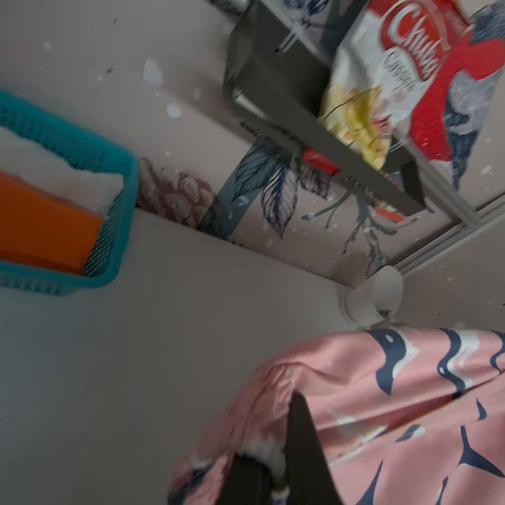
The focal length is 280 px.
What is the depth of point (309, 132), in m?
0.353
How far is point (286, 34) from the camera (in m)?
0.365
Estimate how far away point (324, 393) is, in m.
0.119
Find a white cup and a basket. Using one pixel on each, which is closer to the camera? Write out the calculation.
White cup: pixel (371, 304), depth ~ 78.4 cm
Basket: pixel (85, 150), depth ~ 46.6 cm
Comparison: 46.6 < 78.4
Closer to the camera: basket
